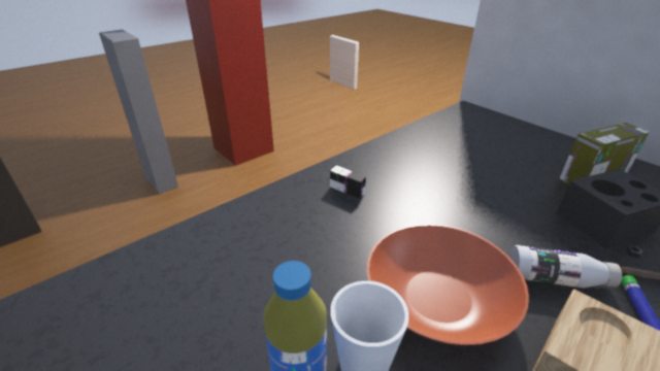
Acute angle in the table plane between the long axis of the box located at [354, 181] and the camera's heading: 54 degrees
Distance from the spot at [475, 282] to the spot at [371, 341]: 16.9cm
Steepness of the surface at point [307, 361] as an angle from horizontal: 90 degrees
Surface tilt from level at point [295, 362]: 90 degrees
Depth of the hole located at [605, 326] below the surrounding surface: 0.8cm
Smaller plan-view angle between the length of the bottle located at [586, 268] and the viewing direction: 79 degrees
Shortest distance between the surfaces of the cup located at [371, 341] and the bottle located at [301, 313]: 0.7cm
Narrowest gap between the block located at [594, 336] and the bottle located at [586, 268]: 4.3cm
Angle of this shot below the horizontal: 35 degrees
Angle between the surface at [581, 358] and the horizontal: 0 degrees
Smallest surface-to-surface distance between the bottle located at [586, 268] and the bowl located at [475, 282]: 1.7cm
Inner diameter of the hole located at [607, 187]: 4.5cm
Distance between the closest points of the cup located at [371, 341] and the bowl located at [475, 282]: 1.1cm
